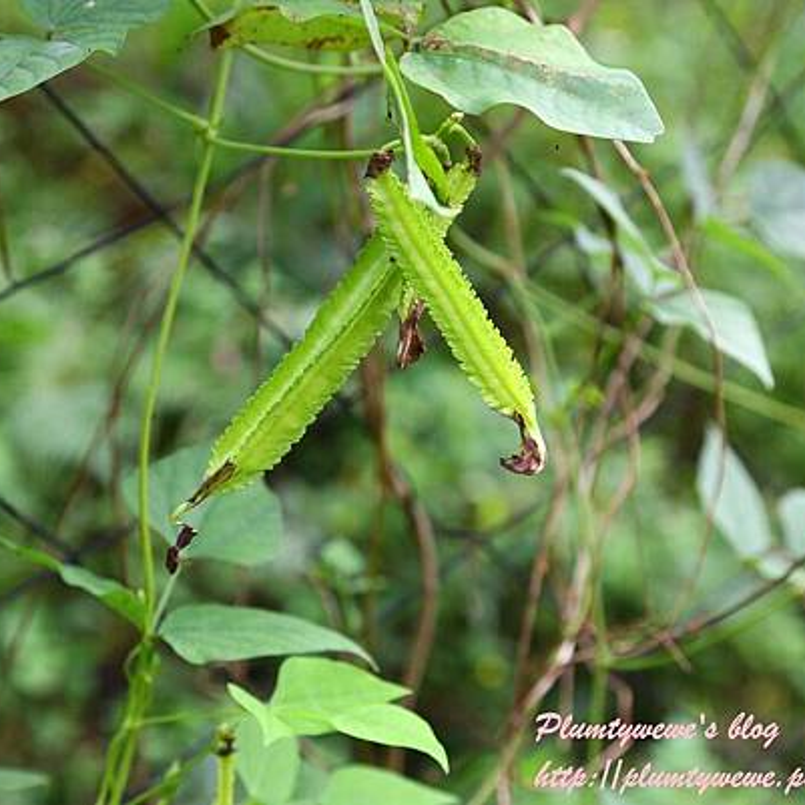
Along the camera's viewing axis, the large green leaf @ (247, 635) is 0.766 meters out.
From the lens, pixel (745, 532) is about 1.067 meters away.
The estimated depth of the green winged bean pod @ (318, 358) from the camera is 0.661 meters.
The distance between the camera and pixel (611, 107) comes out to 0.670 meters.
Measured point to point, pixel (316, 348) and the large green leaf @ (247, 635) are 0.149 meters apart.
Pixel (745, 532) lies at a distance from the green winged bean pod @ (318, 358) of about 0.461 meters.
Pixel (316, 348) sits 0.660 meters from the camera.
Pixel (125, 7) lies at roughly 0.713 meters from the camera.
